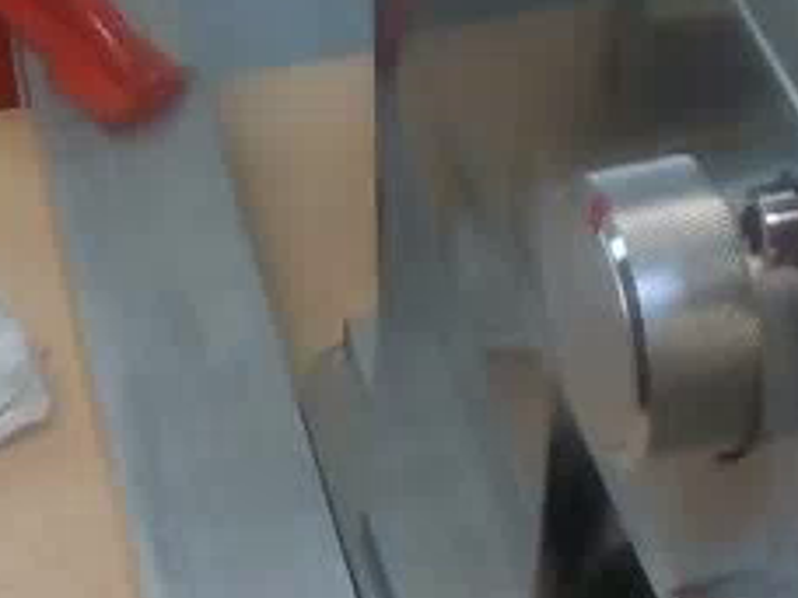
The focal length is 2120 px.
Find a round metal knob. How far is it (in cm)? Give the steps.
Pixel: (645, 281)
Opposite edges: (634, 166), (669, 450)
Size in pixels = sqrt((669 - 634)^2 + (450 - 166)^2) = 286 px
Real size ≈ 3.4 cm
Distance = focal length * real size / size in pixels = 2120 * 3.4 / 286 = 25.2 cm
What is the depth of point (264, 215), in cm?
66.4
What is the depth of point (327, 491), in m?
0.539
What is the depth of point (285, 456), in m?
0.544
